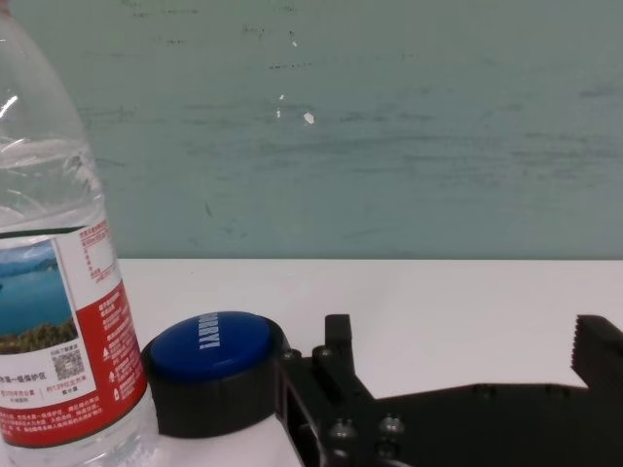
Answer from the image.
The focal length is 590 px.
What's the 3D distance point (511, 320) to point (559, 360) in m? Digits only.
0.053
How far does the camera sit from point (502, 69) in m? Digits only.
0.432
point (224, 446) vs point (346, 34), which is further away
point (346, 34)
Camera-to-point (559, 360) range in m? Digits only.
0.331
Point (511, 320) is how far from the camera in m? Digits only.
0.381
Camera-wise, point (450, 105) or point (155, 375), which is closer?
point (155, 375)
